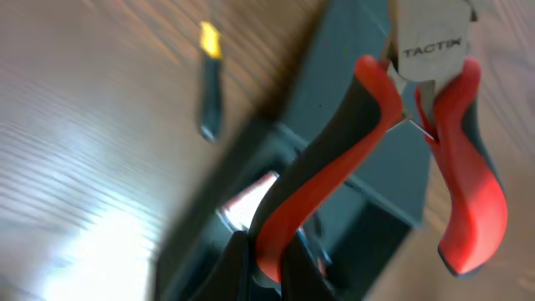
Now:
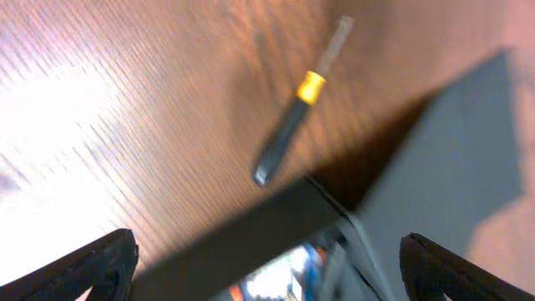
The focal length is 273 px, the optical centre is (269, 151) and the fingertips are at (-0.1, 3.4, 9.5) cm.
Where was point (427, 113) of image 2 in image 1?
[326, 15]
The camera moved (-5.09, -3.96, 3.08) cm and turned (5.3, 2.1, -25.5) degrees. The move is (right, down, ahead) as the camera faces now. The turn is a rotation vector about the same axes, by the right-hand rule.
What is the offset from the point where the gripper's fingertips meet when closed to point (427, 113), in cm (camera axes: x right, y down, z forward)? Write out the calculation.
Same point in image 1: (326, 15)
Lens distortion: small
Without the rotation = (326, 15) rotated by (-5.3, -2.1, 25.5) degrees = (359, 79)
Parallax in x = 359 − 427 = -68 px
Pixels from centre = 359 − 269 = 90 px
Depth = (focal length × move right − pixels from centre × move ahead) ÷ parallax = (273 × (-5.09) − 90 × 3.08) ÷ (-68) = (-1389.57 − 277.2) ÷ (-68) = -1666.77 ÷ (-68) = 24.5 cm
Right of the camera ≈ 14.3 cm
Down from the camera ≈ -3.5 cm
From the fingertips = (right, down, depth) − fingertips = (14.3, -3.5, 24.5) − (-0.1, 3.4, 9.5) = (14.4, -6.9, 15.0) cm
Between the fingers? no
